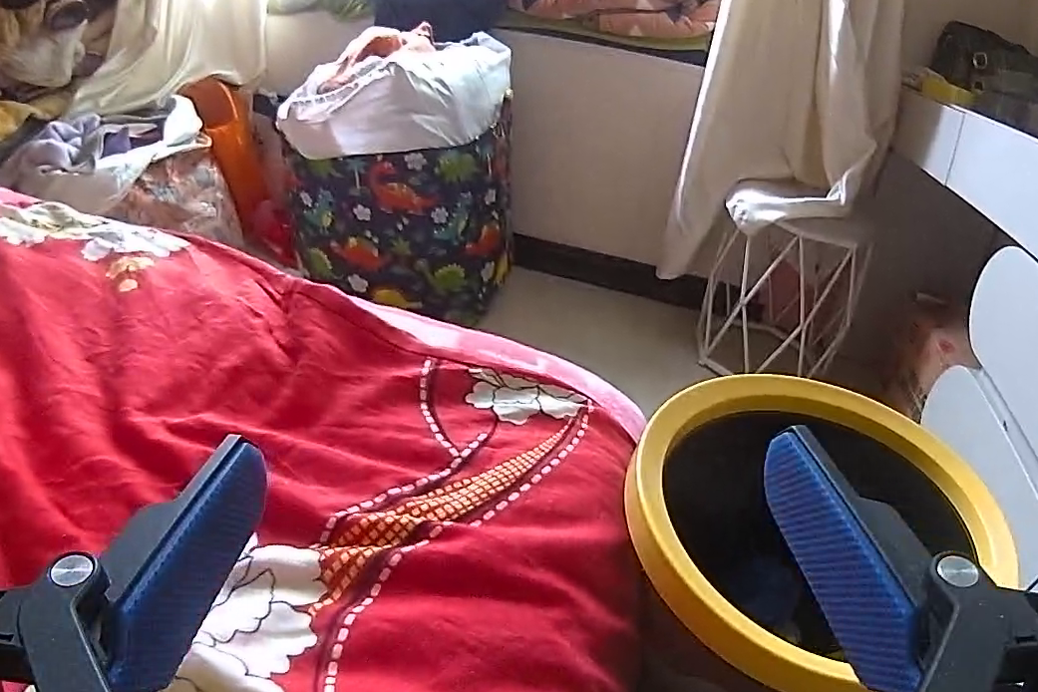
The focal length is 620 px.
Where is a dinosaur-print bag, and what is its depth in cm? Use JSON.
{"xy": [411, 228], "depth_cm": 126.4}
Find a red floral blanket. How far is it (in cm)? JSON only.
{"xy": [406, 507], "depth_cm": 30.3}
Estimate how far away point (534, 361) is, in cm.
46.7
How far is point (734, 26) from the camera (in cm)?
117.4
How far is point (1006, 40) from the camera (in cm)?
101.8
